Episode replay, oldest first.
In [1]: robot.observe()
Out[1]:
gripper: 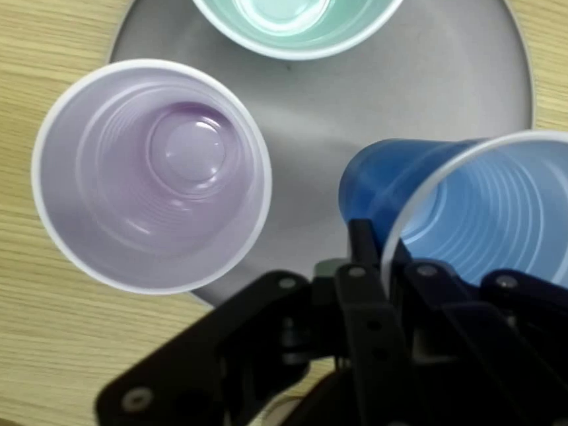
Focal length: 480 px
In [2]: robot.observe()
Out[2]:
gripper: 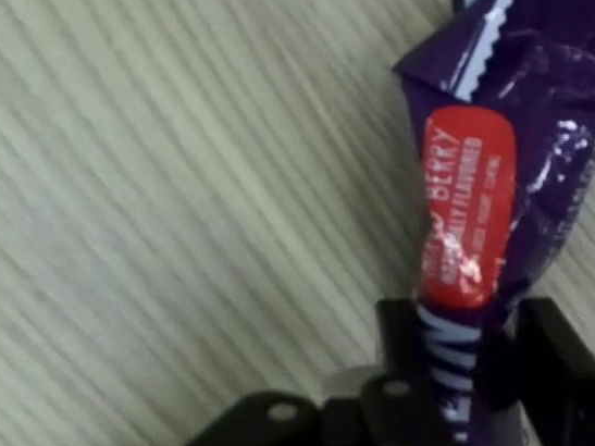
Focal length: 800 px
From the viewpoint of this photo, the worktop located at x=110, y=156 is 179 mm away.
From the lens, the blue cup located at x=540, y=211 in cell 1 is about 190 mm away.
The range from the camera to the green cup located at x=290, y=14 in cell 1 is 290 mm.
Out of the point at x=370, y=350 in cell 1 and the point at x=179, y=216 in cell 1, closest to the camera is the point at x=370, y=350 in cell 1.
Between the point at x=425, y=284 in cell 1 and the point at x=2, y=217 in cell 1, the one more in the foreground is the point at x=425, y=284 in cell 1.
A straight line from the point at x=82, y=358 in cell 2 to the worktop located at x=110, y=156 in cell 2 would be 50 mm long.
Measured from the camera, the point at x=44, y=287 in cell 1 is 322 mm away.
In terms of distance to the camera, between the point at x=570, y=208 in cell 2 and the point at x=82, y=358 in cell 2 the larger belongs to the point at x=82, y=358 in cell 2.
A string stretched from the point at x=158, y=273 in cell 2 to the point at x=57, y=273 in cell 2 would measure 24 mm.
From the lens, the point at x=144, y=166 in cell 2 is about 179 mm away.
